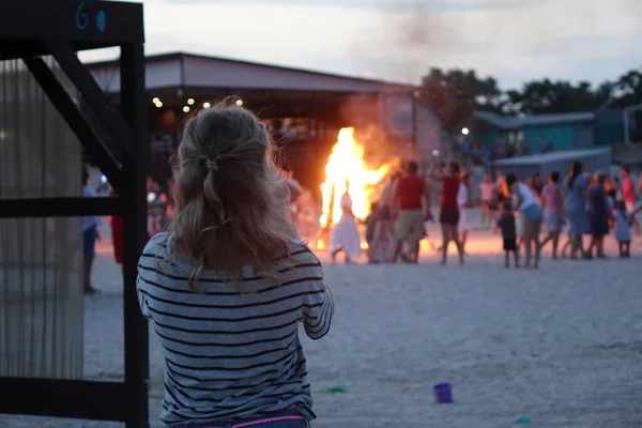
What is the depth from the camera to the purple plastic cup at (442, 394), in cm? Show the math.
Edge pixels: (442, 382), (442, 403)
Physical size parallel to the image plane ≈ 14.9 cm
Size in pixels = 403 - 382 = 21 px
Focal length ≈ 1000 px
Depth = focal length * physical size / size in pixels = 1000 * 14.9 / 21 = 709.5 cm
